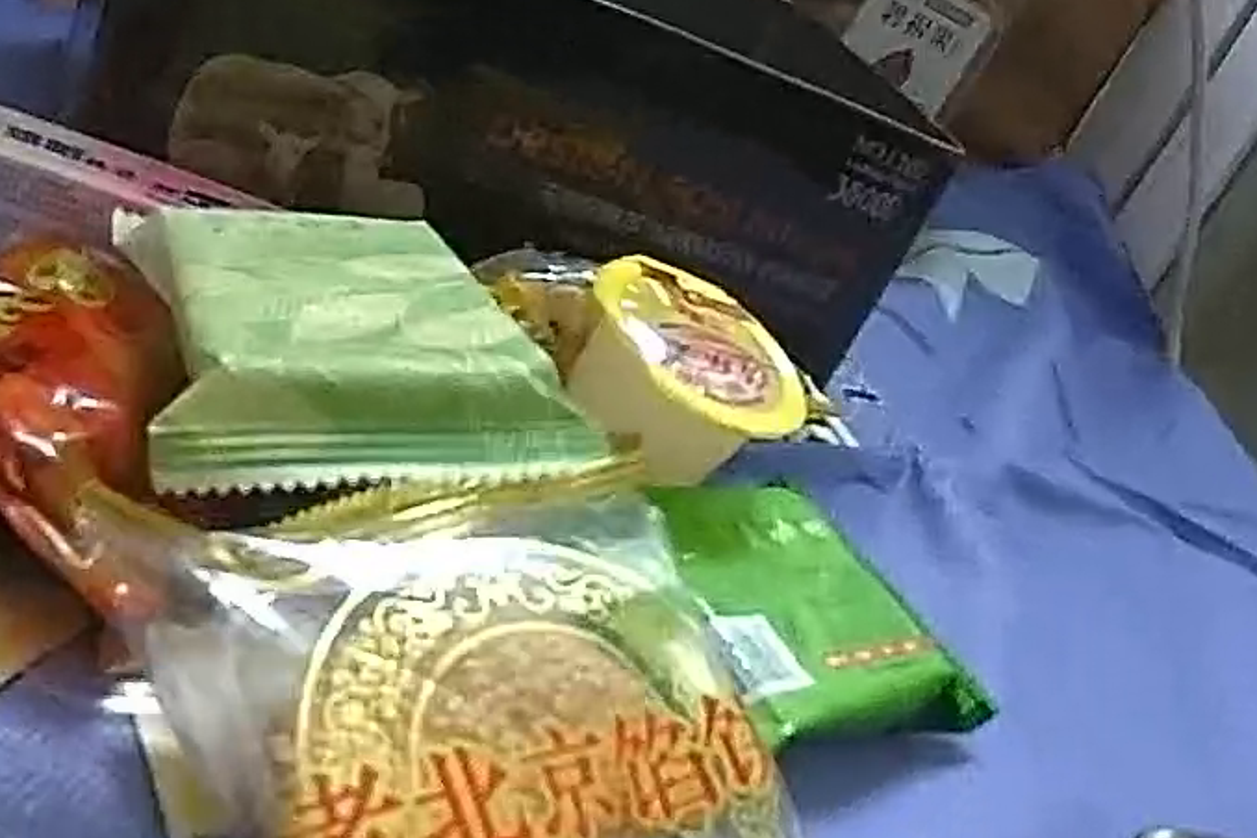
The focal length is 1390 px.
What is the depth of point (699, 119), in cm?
29.3
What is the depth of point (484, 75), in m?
0.276
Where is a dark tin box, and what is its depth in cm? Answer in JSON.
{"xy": [329, 15], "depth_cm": 26.1}
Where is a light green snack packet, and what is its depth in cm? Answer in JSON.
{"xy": [349, 358], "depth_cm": 19.9}
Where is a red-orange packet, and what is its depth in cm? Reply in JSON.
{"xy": [30, 368], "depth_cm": 19.6}
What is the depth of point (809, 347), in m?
0.343
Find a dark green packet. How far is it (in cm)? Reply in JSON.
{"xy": [824, 644], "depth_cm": 24.5}
